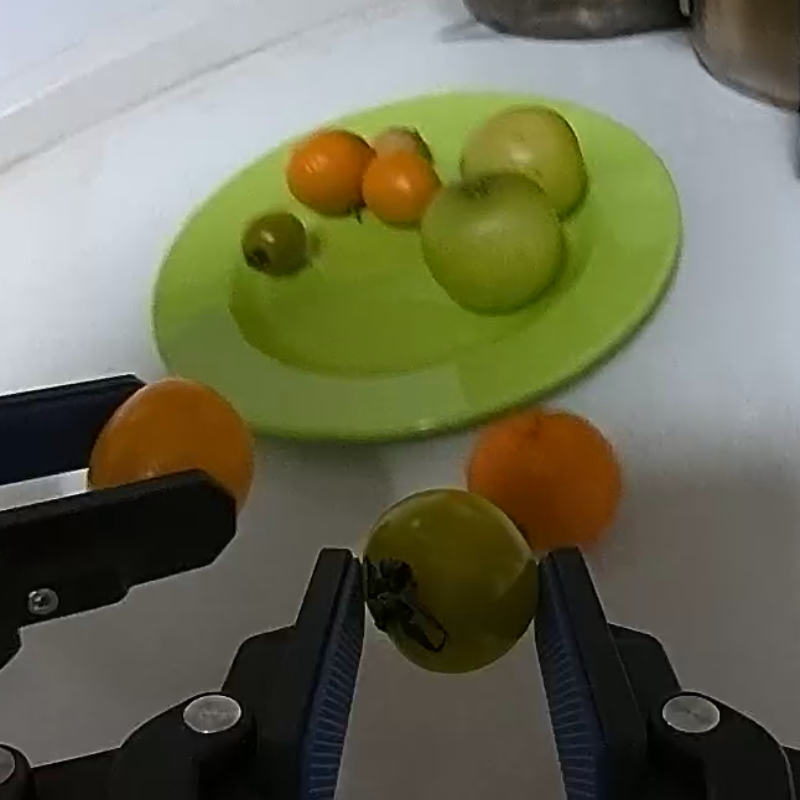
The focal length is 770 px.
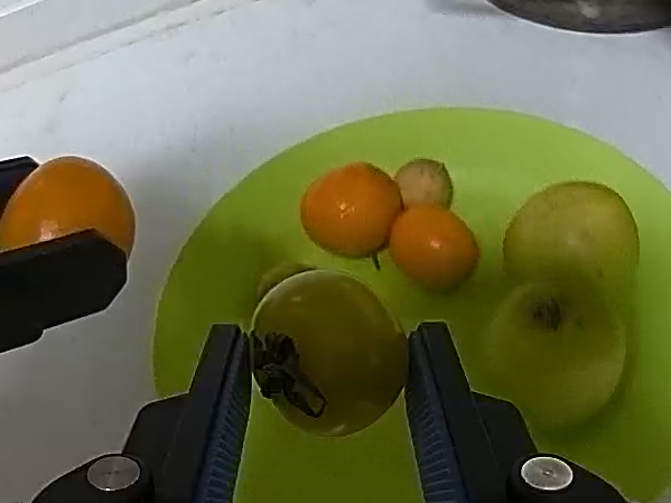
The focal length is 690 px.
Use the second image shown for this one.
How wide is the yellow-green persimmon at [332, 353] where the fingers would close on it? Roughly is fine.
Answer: 1 inch
